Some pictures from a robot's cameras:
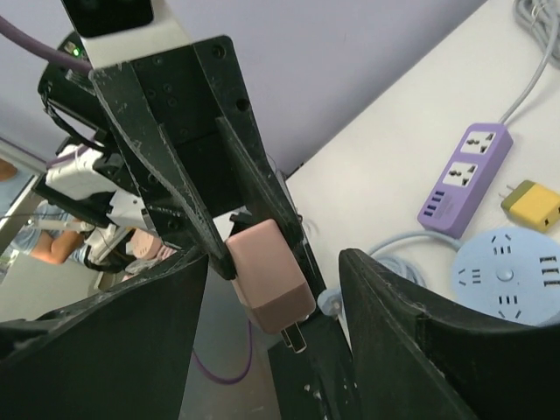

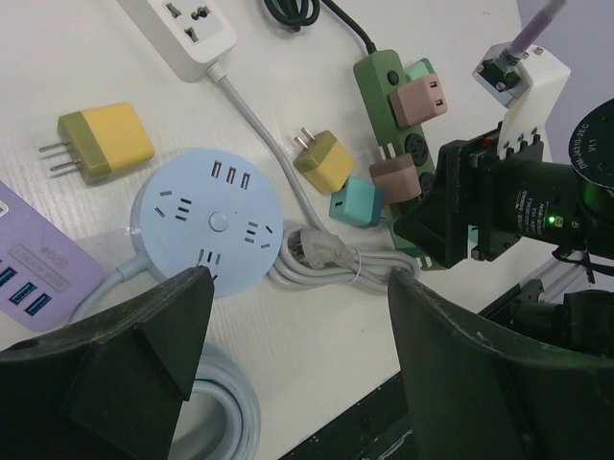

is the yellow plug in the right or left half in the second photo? Left
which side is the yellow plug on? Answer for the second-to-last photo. Right
